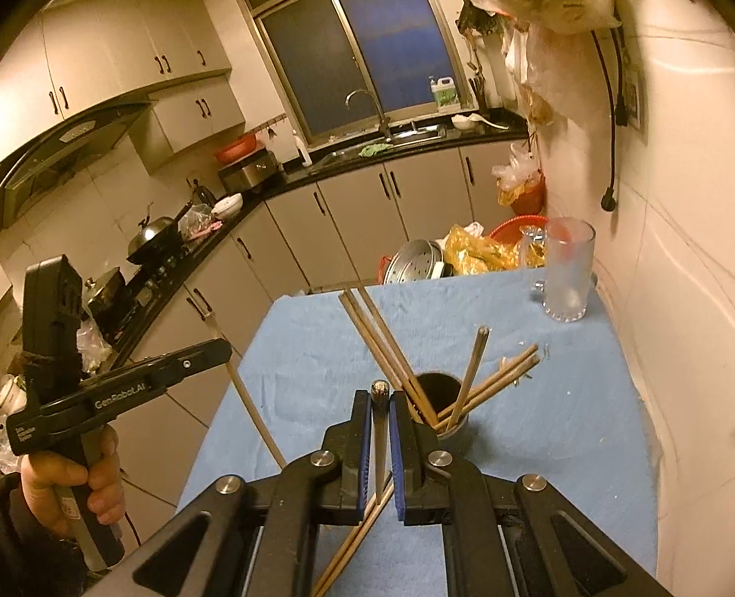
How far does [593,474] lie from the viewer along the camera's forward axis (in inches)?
9.24

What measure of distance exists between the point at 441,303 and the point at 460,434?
0.289 meters

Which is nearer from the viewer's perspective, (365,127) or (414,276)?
(414,276)

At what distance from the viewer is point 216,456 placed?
0.425 meters

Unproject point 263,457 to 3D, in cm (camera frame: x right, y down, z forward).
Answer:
(-16.4, 24.2, 40.5)

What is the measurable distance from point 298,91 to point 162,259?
1393 mm

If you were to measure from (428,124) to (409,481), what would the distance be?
192.6 cm

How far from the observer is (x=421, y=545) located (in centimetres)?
25.1

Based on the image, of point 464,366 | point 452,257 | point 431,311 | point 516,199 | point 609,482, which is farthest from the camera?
point 516,199

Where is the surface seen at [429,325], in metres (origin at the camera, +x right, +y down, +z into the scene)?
(0.105, 0.045, 0.507)

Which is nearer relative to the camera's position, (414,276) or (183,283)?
(414,276)

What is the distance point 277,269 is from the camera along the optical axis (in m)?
1.692

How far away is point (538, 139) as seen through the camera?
3.127ft

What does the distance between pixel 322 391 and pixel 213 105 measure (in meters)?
1.954

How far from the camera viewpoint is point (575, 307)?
394 mm

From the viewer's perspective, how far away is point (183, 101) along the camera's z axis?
1.249 m

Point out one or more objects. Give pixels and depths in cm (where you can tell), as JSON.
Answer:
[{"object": "glass mug", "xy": [568, 276]}, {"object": "dark cup", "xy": [442, 388], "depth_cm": 32.1}]

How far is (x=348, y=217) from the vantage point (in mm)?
1597
